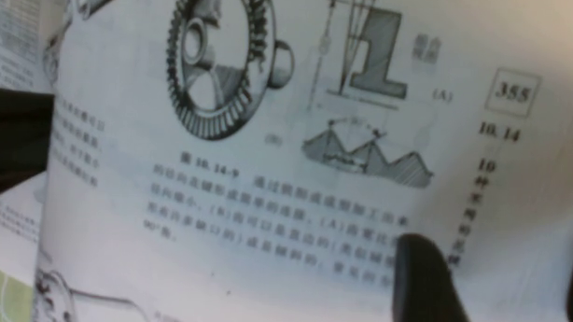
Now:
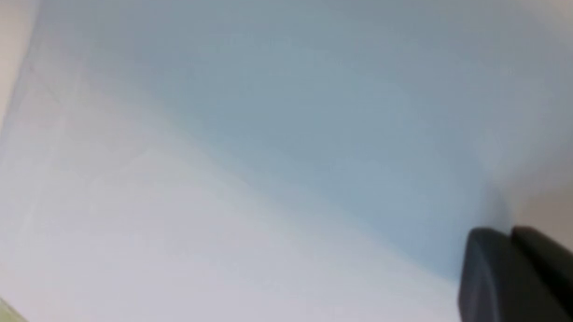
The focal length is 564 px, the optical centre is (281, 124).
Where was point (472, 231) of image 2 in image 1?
moved
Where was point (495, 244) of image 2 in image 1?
on the gripper
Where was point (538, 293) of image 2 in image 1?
on the gripper
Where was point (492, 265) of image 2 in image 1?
on the gripper
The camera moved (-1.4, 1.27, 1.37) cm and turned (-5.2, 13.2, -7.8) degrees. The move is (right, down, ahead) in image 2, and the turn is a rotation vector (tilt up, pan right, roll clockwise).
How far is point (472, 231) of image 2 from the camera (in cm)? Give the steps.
Match in image 1: it moved, so can't triangulate
Depth ≈ 11.4 cm
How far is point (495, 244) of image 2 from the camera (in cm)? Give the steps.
Match in image 1: it moves with the camera, so can't triangulate
Depth ≈ 10.9 cm
